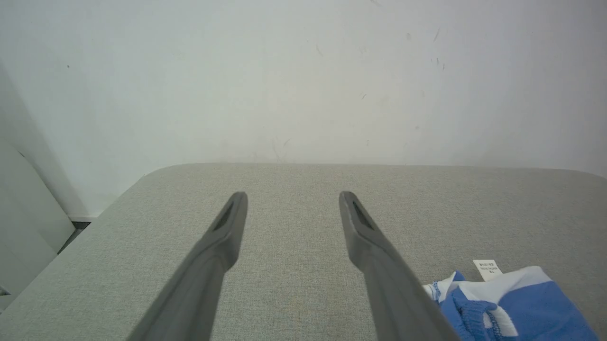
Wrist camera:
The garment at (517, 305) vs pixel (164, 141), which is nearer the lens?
garment at (517, 305)
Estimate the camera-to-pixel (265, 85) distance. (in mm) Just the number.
586
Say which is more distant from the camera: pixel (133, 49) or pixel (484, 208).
pixel (133, 49)
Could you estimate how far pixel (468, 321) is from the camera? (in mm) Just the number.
178
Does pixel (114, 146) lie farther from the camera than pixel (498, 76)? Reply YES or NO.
YES
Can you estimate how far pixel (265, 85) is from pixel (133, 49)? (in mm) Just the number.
332
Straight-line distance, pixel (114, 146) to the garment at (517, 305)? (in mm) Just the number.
926
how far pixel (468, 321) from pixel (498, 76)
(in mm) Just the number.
612
